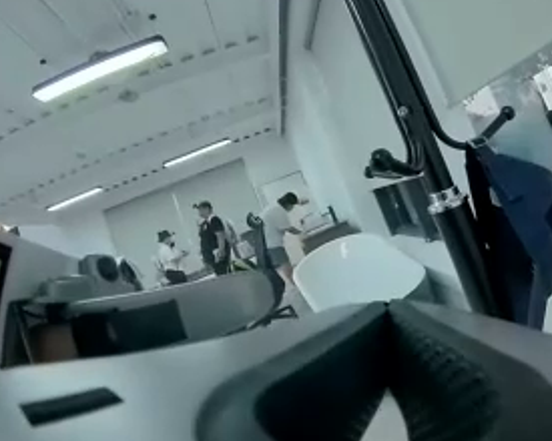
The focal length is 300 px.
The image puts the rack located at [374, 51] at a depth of 0.3 m.
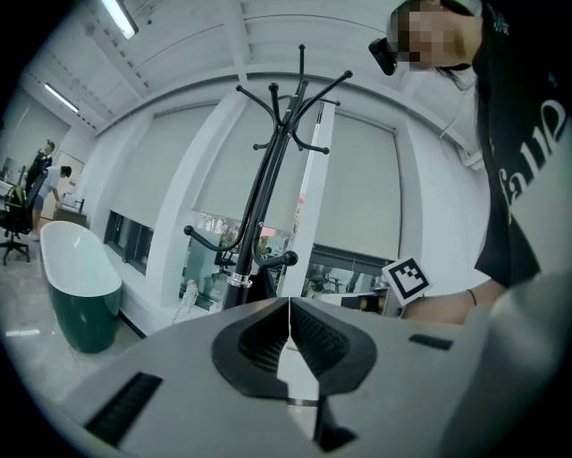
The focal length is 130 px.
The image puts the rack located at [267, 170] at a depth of 0.3 m.
